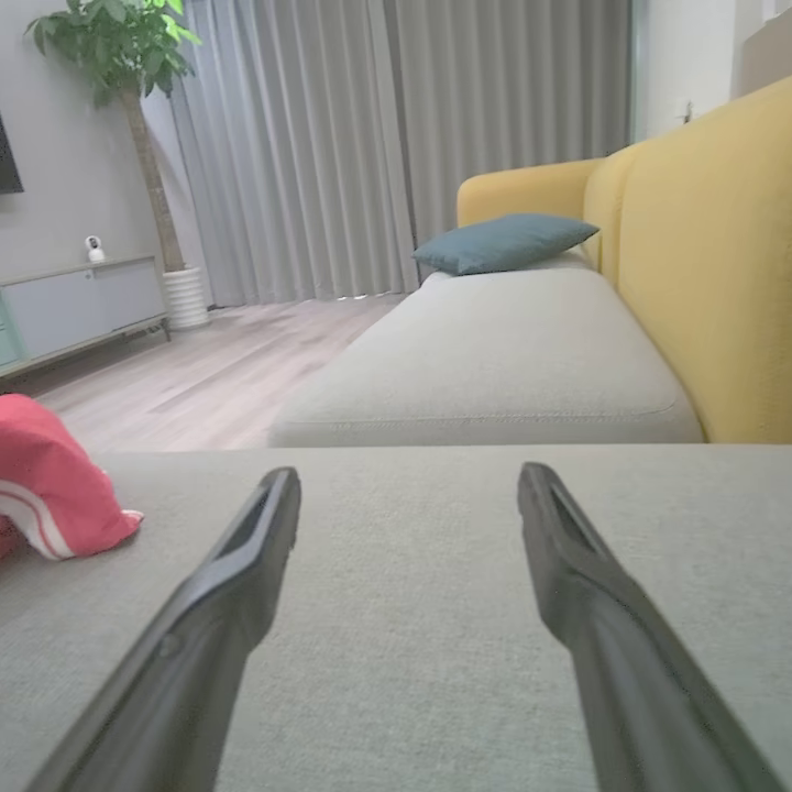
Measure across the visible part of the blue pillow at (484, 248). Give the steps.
Real size ≈ 51.0 cm
Edge pixels: (427, 264), (584, 222)
Size in pixels = √((584 − 427)² + (264 − 222)²) = 163 px
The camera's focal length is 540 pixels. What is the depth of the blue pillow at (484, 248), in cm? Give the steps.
Depth = focal length × real size ÷ size in pixels = 540 × 51.0 ÷ 163 = 169.0 cm
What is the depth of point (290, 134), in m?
3.610
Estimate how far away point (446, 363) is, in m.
0.759
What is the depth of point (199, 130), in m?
3.731
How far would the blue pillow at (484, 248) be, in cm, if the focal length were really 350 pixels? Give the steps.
Depth = focal length × real size ÷ size in pixels = 350 × 51.0 ÷ 163 = 109.5 cm
